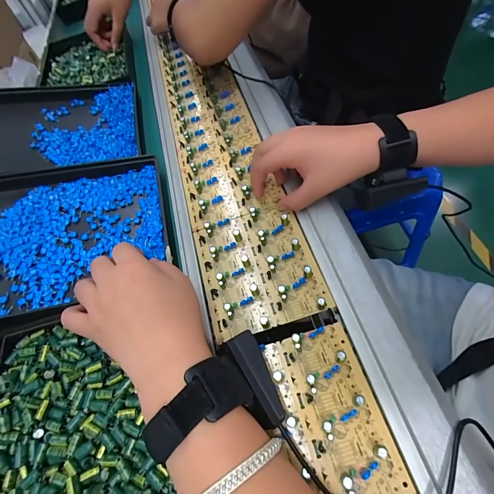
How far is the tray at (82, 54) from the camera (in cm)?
56.3
